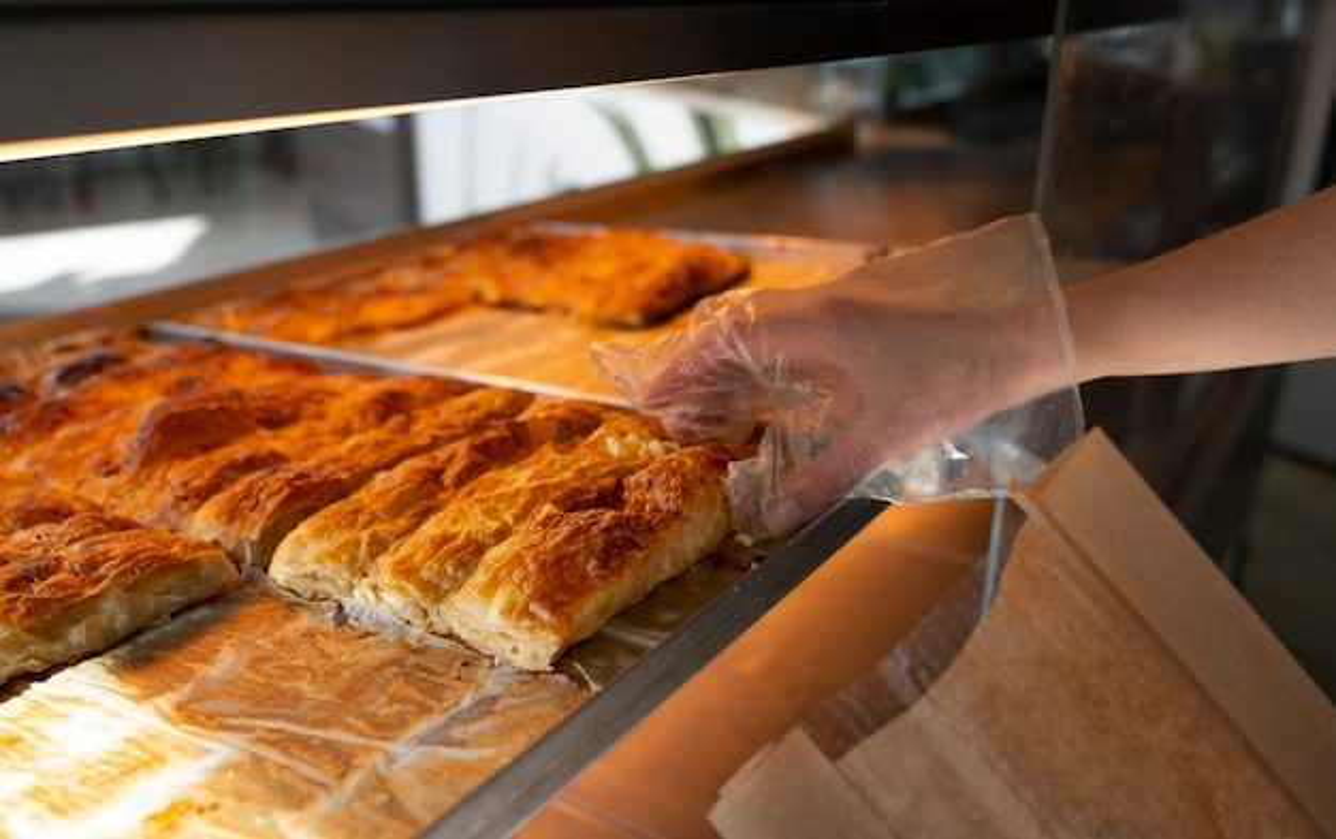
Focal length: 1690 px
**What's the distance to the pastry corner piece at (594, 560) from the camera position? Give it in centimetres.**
71.1 centimetres.

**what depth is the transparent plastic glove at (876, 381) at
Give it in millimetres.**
739 millimetres.

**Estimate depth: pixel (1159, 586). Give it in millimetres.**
724 millimetres.

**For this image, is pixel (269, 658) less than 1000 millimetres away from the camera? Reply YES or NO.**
YES.

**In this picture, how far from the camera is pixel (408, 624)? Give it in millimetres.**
718 millimetres.

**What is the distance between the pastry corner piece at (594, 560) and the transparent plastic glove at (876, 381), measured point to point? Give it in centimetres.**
14.7 centimetres.

